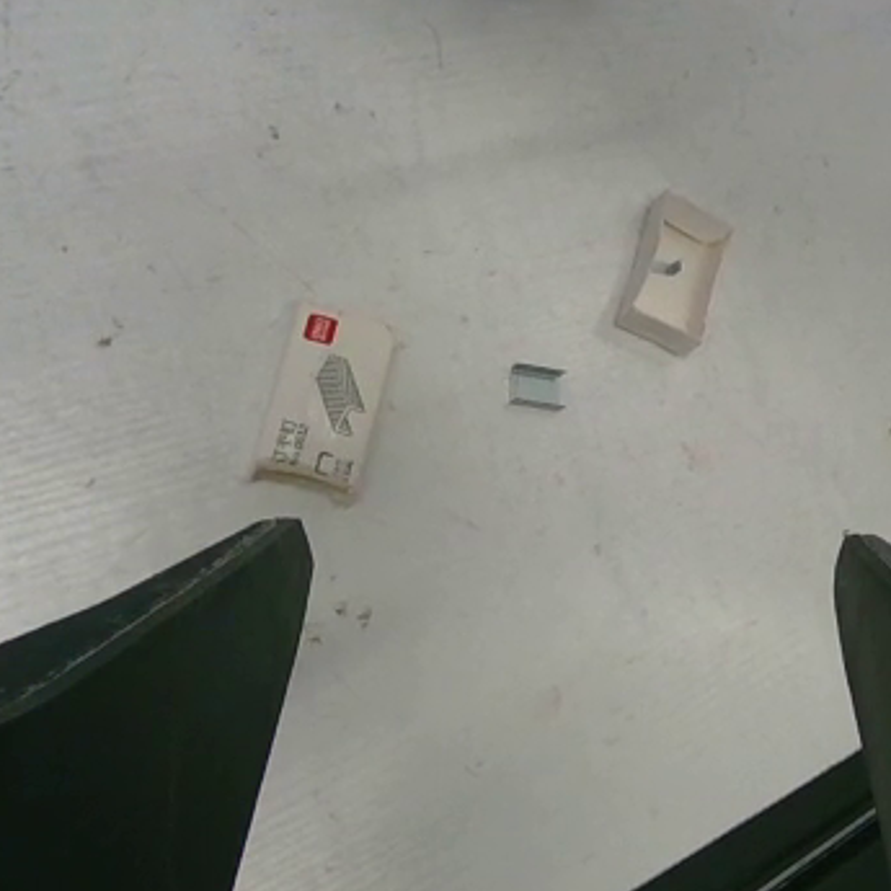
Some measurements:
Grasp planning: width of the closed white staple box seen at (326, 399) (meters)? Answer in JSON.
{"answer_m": 0.03}
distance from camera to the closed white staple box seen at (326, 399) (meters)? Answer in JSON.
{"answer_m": 0.29}
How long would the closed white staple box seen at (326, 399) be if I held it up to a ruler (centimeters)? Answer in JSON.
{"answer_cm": 5}
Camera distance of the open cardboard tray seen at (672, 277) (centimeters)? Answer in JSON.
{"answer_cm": 38}
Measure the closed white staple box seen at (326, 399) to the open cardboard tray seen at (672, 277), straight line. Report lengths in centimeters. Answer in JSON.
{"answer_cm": 14}
